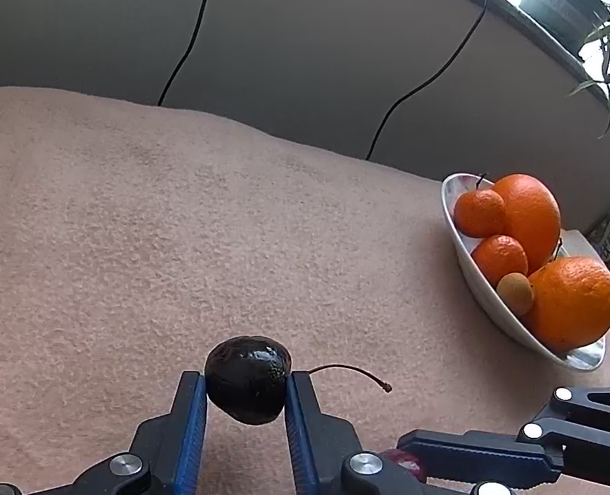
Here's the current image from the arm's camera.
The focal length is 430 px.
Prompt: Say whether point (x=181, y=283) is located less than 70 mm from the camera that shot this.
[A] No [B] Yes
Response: [A]

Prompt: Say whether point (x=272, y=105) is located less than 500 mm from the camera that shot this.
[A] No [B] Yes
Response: [B]

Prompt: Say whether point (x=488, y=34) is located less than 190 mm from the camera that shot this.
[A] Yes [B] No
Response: [B]

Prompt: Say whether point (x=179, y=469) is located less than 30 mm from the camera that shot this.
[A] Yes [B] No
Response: [B]

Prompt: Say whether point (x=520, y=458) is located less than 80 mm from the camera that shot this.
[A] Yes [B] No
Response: [B]

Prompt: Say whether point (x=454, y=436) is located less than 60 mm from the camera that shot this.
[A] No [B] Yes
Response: [A]

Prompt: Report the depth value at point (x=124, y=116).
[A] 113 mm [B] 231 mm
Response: [B]

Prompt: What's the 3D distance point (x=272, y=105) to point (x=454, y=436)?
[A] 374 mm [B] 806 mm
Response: [A]

